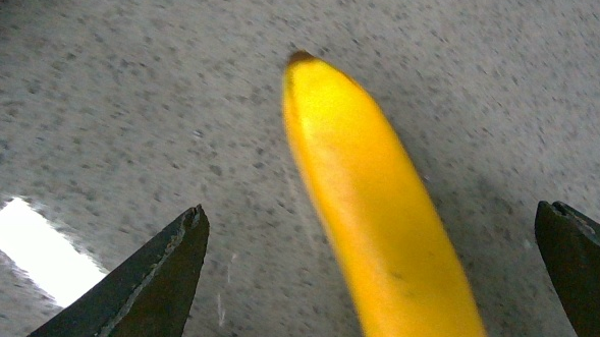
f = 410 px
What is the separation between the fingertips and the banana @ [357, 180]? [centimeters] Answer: 1.6 centimeters.
